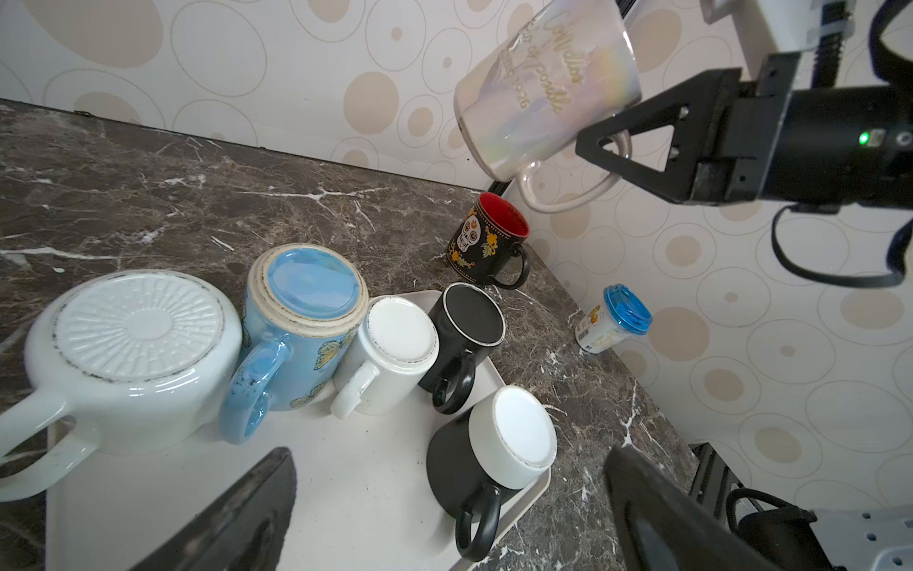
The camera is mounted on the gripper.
1. In what sideways direction, relative to this photo, does the white mug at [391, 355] have to be moved to line up with the gripper?
right
2. State whether the gripper appears to the left or right of the tray at [369, 518] in the photo.
right
3. Moving the tray at [369, 518] toward the white mug: up or down, as seen in the picture?
up
